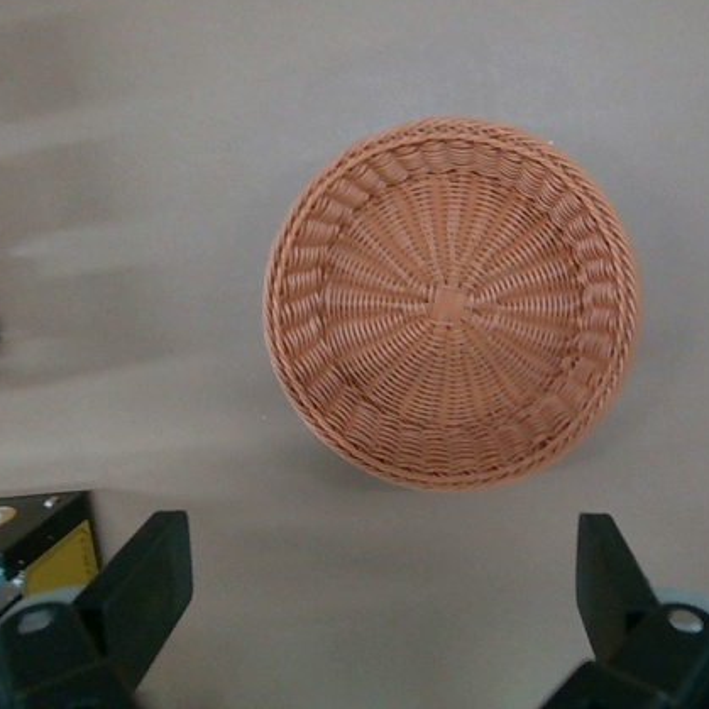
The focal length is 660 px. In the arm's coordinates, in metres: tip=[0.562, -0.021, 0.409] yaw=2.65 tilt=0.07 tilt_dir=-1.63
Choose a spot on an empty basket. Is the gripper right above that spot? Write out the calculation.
Empty basket: at (450, 305)
Spot straight below the gripper: (435, 326)
Gap right in the image ≈ 0.013 m
Gap up in the image ≈ 0.018 m
Image right, in the arm's axes = (cos(yaw), sin(yaw)) = (cos(2.65), sin(2.65)) = (-0.882, 0.472)
Image up, in the arm's axes = (-sin(yaw), cos(yaw)) = (-0.472, -0.882)
Move = gap right · image right + gap up · image up = 0.013 · (-0.882, 0.472) + 0.018 · (-0.472, -0.882) = (-0.020, -0.010) m
New position = tip + move = (0.562, -0.021) + (-0.020, -0.010) = (0.542, -0.031) m
Distance to move = √((-0.020)² + (-0.010)²) = 0.022 m
Lined up (within 0.02 m)? 0.022 ≥ 0.02, so no
